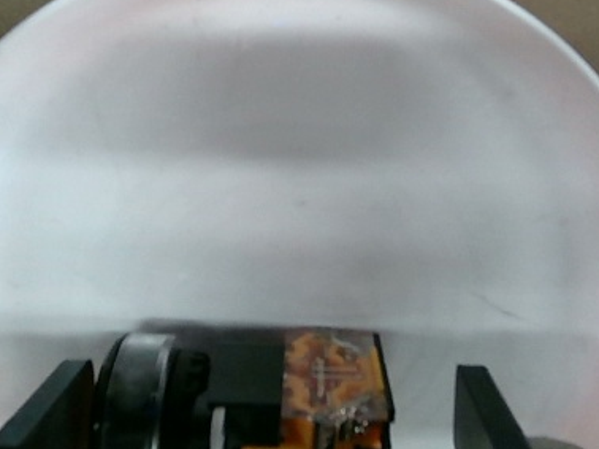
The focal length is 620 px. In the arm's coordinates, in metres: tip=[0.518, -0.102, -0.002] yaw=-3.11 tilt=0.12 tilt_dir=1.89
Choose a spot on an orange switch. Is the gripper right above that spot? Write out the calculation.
Orange switch: at (287, 424)
Going straight down, the gripper lands at: (280, 380)
Error right in the image ≈ 0.002 m
Error up in the image ≈ 0.009 m (measured parallel to the ground, though from here the point appears below the landing spot)
Image right, in the arm's axes = (cos(yaw), sin(yaw)) = (cos(-3.11), sin(-3.11)) = (-1.000, -0.032)
Image up, in the arm's axes = (-sin(yaw), cos(yaw)) = (0.032, -1.000)
Move = error right × image right + error up × image up = 0.002 × (-1.000, -0.032) + 0.009 × (0.032, -1.000) = (-0.002, -0.009) m
Goal = tip + move = (0.518, -0.102) + (-0.002, -0.009) = (0.516, -0.111) m
Distance to move = √((-0.002)² + (-0.009)²) = 0.009 m
Lined up (within 0.02 m)? 0.009 < 0.02, so yes
